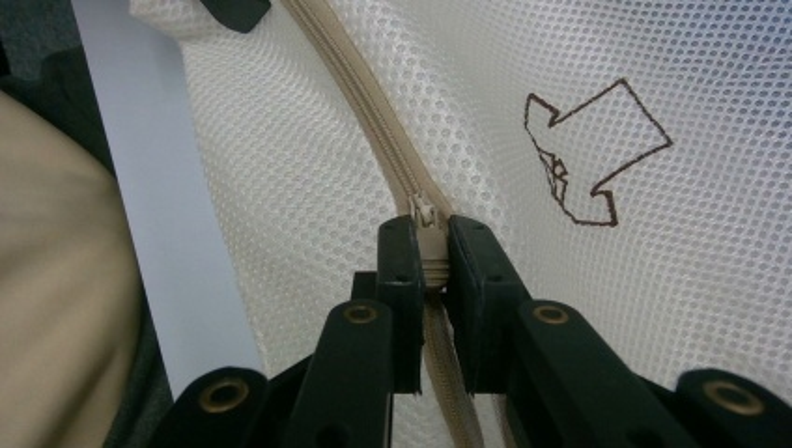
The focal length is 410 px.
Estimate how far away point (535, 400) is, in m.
0.065
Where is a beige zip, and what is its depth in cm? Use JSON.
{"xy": [421, 200], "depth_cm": 10.4}
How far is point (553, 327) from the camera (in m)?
0.066
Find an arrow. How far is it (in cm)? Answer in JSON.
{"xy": [593, 142], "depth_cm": 17.3}
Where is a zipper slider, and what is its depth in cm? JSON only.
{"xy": [432, 239], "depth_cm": 9.7}
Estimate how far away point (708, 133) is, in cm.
16.6
